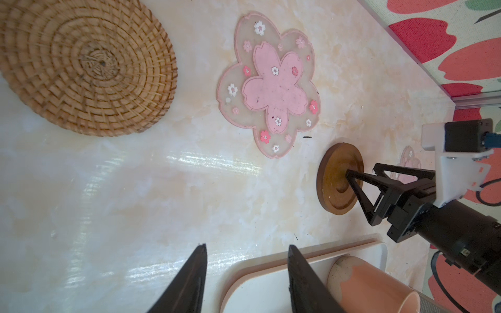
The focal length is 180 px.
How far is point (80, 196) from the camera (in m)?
0.137
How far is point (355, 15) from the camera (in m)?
0.278
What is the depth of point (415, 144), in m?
0.430
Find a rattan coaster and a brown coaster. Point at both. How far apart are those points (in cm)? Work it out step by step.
Rattan coaster: pixel (87, 58), depth ≈ 13.1 cm
Brown coaster: pixel (343, 157), depth ≈ 27.9 cm
Gap in the image plane ≈ 28.2 cm
Depth gap = 27.9 − 13.1 = 14.8 cm
Distance = √(gap in the image plane² + depth gap²) = √(28.2² + 14.8²) = 31.8 cm
